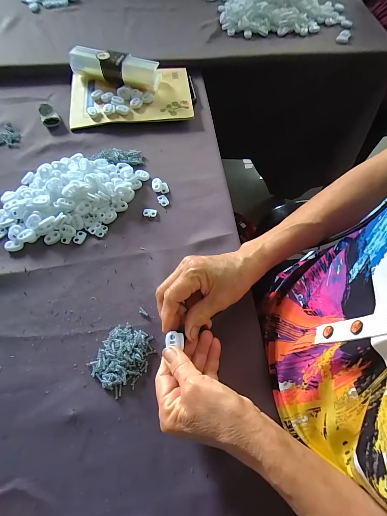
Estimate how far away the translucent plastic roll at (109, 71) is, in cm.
44.8
